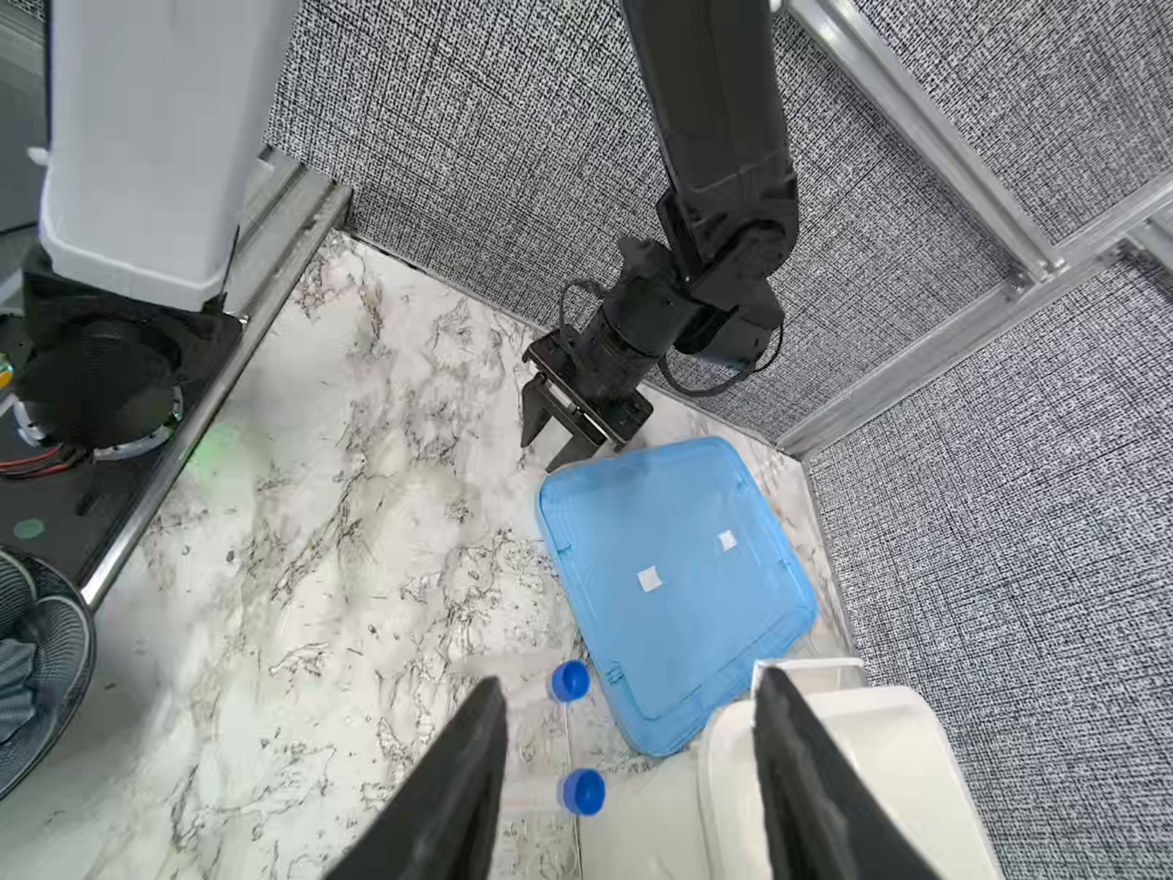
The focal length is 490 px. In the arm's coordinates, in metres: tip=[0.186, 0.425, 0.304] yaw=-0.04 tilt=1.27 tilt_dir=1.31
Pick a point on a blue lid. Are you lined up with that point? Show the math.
Blue lid: pixel (685, 584)
Going straight down, the gripper lands at: (312, 832)
Gap right in the picture: about 0.274 m
Gap up in the picture: about 0.199 m
Picture right, in the arm's axes = (cos(yaw), sin(yaw)) = (cos(-0.04), sin(-0.04)) = (0.999, -0.040)
Picture up, in the arm's axes = (-sin(yaw), cos(yaw)) = (0.040, 0.999)
Move = gap right * picture right + gap up * picture up = 0.274 * (0.999, -0.040) + 0.199 * (0.040, 0.999) = (0.282, 0.188) m
New position = tip + move = (0.186, 0.425) + (0.282, 0.188) = (0.468, 0.613) m
Distance to move = sqrt(0.282^2 + 0.188^2) = 0.339 m
Lined up (within 0.02 m)? 0.339 >= 0.02, so no
